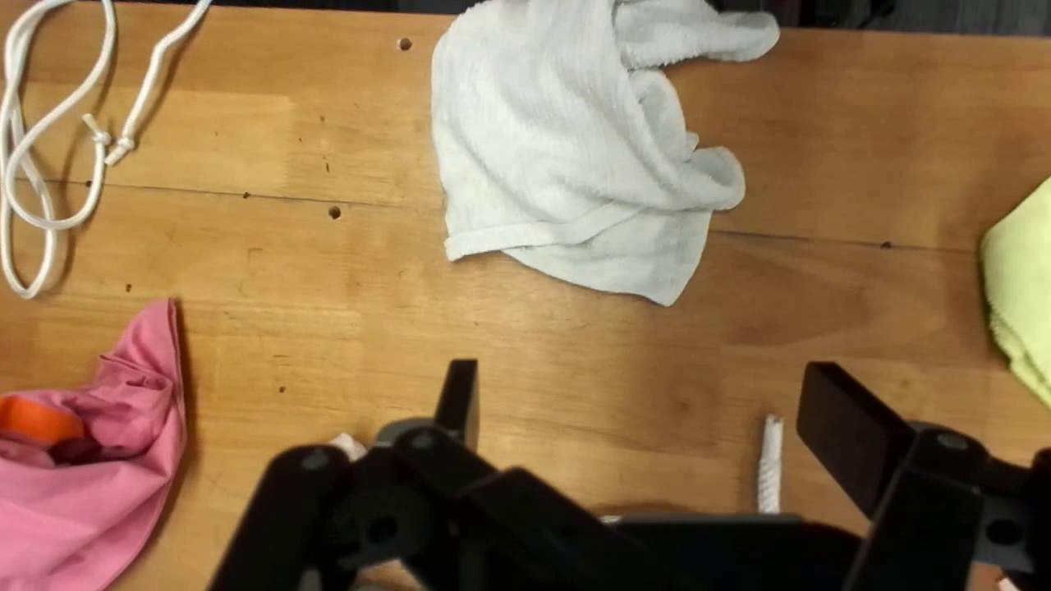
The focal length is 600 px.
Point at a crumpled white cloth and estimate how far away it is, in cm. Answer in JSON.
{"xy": [558, 130], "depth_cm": 39.3}
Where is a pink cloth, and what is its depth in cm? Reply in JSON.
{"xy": [107, 493], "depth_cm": 38.0}
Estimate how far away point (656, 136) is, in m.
0.388
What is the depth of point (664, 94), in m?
0.381
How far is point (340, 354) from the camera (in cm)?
43.7
